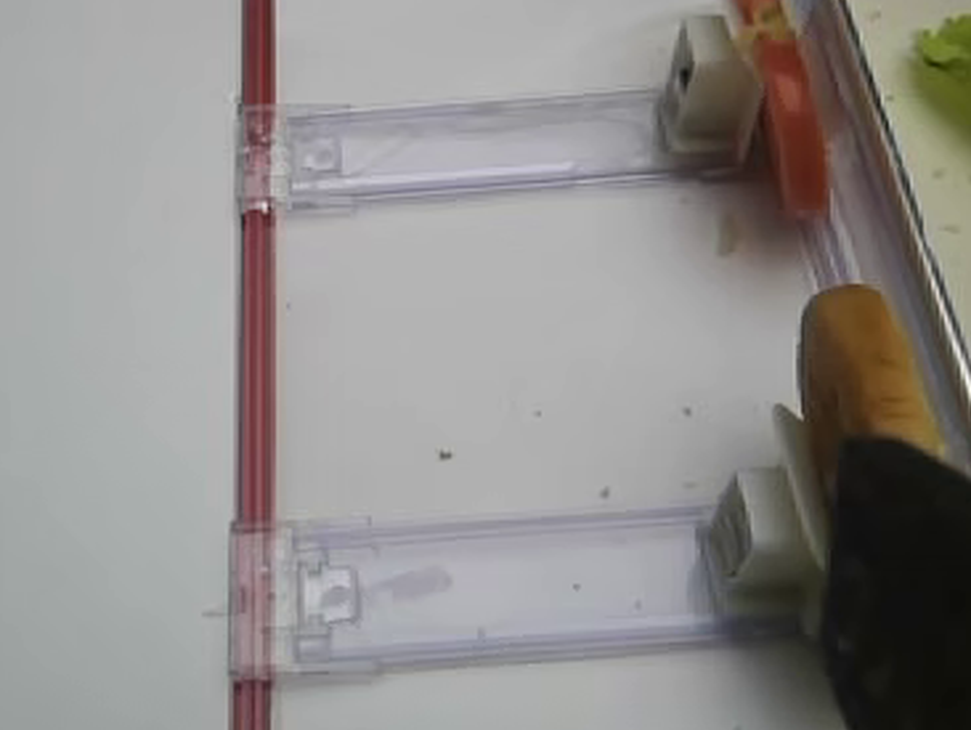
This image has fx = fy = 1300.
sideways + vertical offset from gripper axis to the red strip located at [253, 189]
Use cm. 3.3 centimetres left, 5.1 centimetres down.
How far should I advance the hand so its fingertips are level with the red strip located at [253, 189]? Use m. 0.242 metres.
